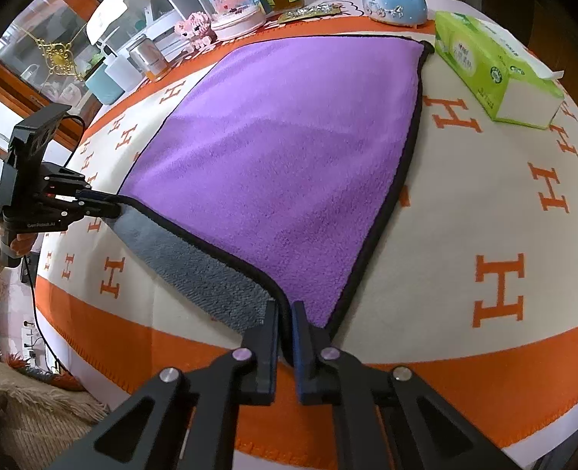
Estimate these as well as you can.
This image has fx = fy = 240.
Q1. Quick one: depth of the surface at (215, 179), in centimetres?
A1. Roughly 18.7 centimetres

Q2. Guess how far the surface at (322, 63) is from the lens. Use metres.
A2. Roughly 0.201 metres

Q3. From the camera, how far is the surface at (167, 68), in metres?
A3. Roughly 0.346 metres

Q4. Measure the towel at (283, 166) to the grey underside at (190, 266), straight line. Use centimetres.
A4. Roughly 10.1 centimetres

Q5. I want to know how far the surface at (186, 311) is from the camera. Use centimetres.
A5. Roughly 16.2 centimetres

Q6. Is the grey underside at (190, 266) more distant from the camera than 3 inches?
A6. Yes

